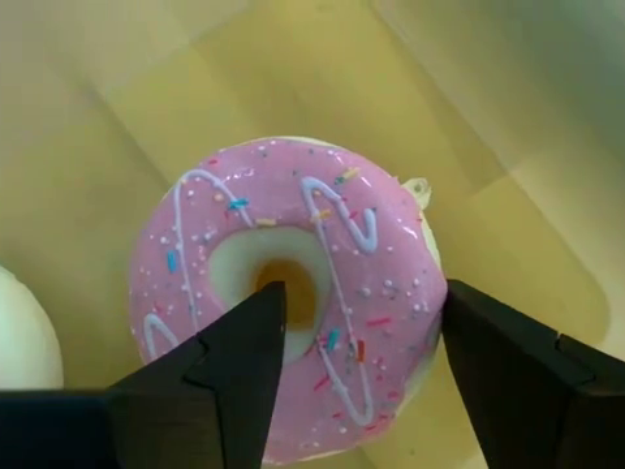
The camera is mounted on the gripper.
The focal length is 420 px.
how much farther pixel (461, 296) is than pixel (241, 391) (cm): 2
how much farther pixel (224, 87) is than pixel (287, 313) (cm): 4
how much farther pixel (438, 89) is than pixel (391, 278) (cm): 5
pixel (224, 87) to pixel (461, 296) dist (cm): 10
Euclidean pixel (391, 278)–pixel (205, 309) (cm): 5
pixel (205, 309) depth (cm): 10
